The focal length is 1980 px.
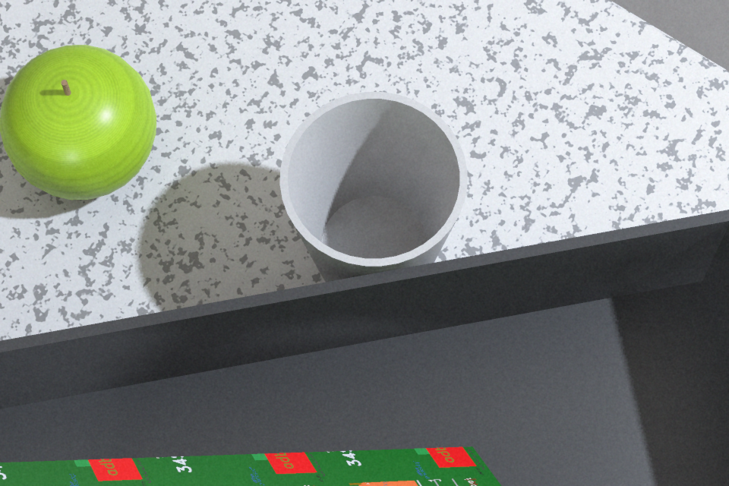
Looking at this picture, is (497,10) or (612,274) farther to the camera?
(497,10)

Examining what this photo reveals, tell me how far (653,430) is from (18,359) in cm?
25.6

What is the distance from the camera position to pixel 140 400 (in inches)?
31.98

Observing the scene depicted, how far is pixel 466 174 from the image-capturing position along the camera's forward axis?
76.1 cm

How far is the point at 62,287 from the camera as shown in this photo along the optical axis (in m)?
0.83

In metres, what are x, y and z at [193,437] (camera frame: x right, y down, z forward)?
(-0.070, 0.079, 0.807)

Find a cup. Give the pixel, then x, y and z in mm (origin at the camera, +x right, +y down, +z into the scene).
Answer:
(373, 184), at (4, -25, 832)

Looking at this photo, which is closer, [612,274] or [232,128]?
[612,274]

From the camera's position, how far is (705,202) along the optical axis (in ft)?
2.77

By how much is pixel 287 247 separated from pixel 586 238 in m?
0.14

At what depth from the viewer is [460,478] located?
742mm

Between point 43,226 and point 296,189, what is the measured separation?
127 millimetres

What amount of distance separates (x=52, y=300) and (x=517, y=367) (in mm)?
196

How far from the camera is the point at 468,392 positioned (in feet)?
2.67

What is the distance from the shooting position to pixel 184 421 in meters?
0.81

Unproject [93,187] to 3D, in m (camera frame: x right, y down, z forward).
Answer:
(-0.111, -0.023, 0.811)

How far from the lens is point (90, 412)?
0.81m

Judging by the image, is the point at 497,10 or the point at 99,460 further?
the point at 497,10
